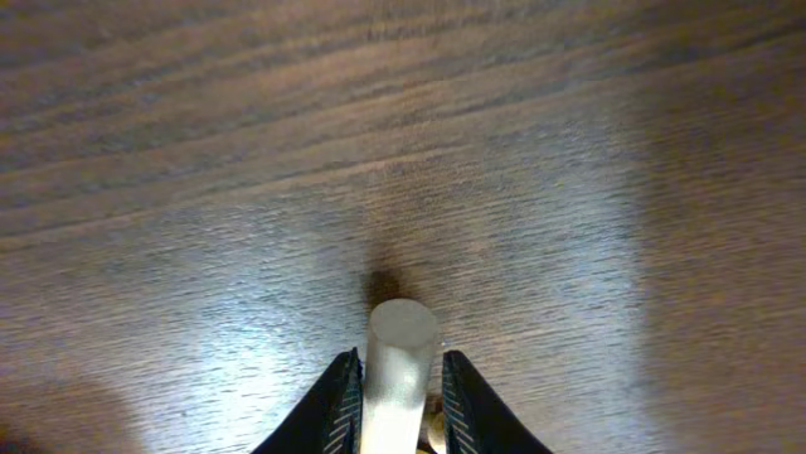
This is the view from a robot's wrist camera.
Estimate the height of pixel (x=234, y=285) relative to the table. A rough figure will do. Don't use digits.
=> Zero centimetres.
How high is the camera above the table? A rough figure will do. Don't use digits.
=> Eight centimetres.
